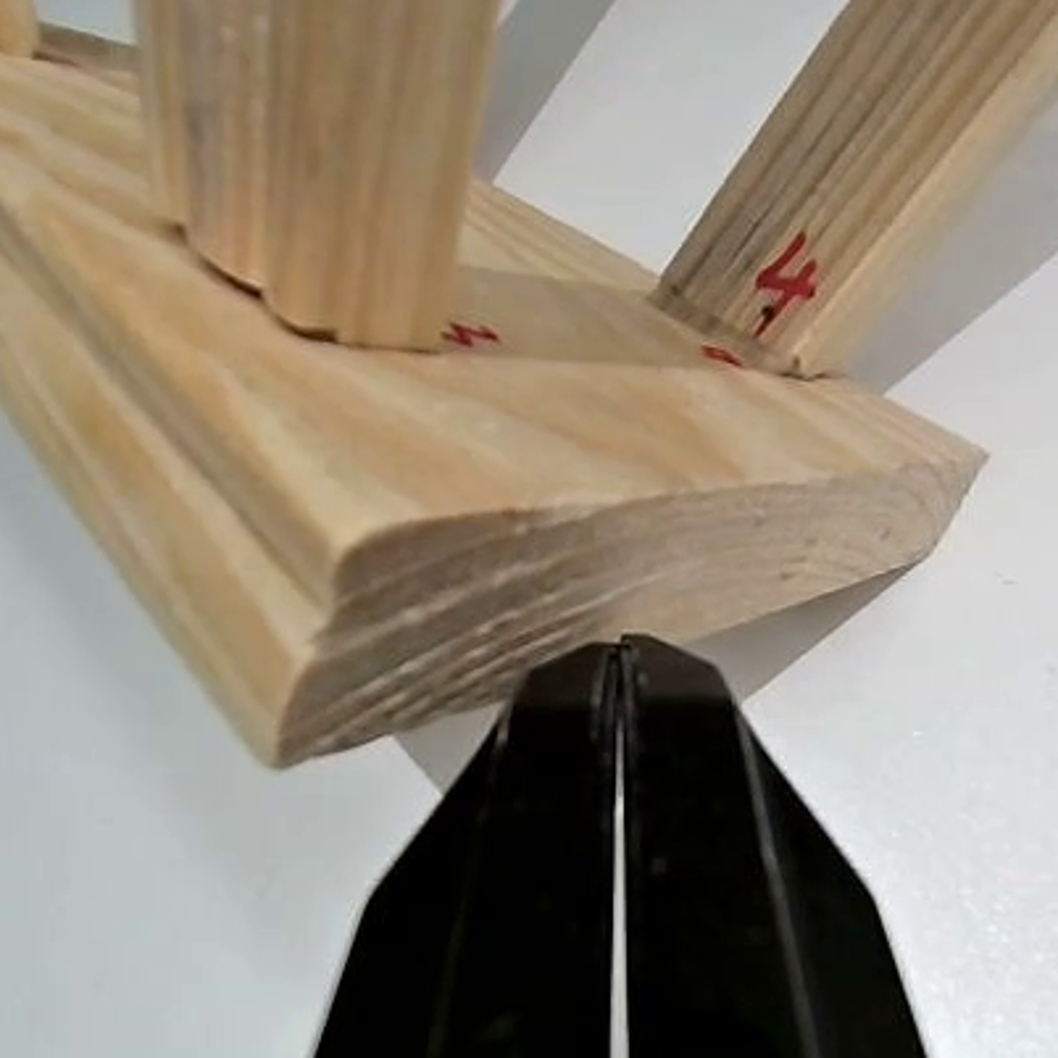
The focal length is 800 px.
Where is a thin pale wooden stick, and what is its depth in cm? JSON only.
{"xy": [967, 30], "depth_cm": 13.8}
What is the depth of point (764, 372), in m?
0.162
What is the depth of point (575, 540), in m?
0.080
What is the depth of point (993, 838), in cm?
14.4
